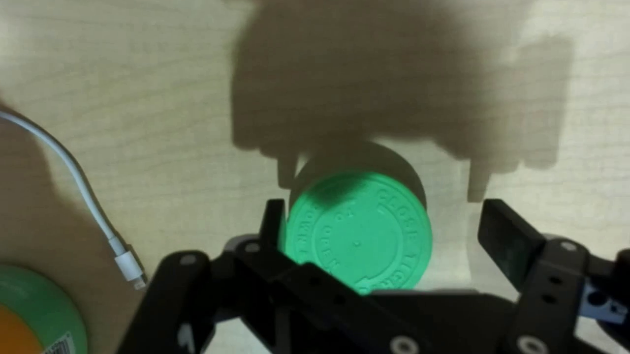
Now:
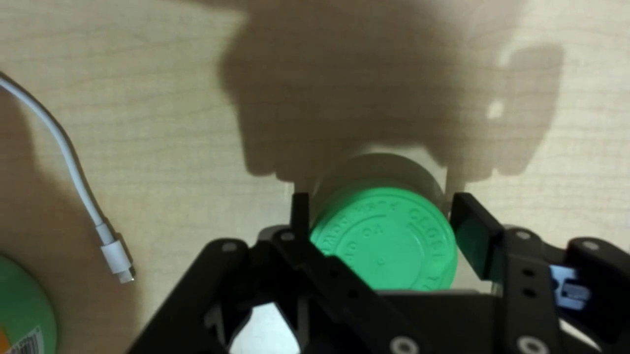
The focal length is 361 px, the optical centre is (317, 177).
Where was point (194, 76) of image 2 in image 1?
[177, 96]
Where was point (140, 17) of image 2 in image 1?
[125, 50]
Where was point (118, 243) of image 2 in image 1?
[129, 253]
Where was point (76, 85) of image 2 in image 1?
[79, 116]
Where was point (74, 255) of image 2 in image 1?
[94, 267]
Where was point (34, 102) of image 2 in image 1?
[46, 135]
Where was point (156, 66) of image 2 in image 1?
[144, 91]
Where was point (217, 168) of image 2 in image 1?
[208, 177]
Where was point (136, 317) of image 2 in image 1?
hidden
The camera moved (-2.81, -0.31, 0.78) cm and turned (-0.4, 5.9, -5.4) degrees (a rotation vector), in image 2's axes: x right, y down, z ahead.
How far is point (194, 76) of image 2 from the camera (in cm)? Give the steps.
Match in image 1: (177, 96)
Lens distortion: small
With the camera's turn undone = (177, 96) rotated by (0.4, -5.9, 5.4) degrees = (141, 74)
Parallax in x = 141 − 194 = -53 px
Pixels from centre = 141 − 317 = -176 px
Depth = (focal length × move right − pixels from centre × move ahead) / parallax = (361 × (-2.81) − (-176) × 0.78) / (-53) = (-1014.41 − (-137.28)) / (-53) = -877.13 / (-53) = 16.5 cm
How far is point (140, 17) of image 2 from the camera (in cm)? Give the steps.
Match in image 1: (125, 50)
Lens distortion: small
With the camera's turn undone = (125, 50) rotated by (0.4, -5.9, 5.4) degrees = (88, 19)
Parallax in x = 88 − 140 = -52 px
Pixels from centre = 88 − 317 = -229 px
Depth = (focal length × move right − pixels from centre × move ahead) / parallax = (361 × (-2.81) − (-229) × 0.78) / (-52) = (-1014.41 − (-178.62)) / (-52) = -835.79 / (-52) = 16.1 cm
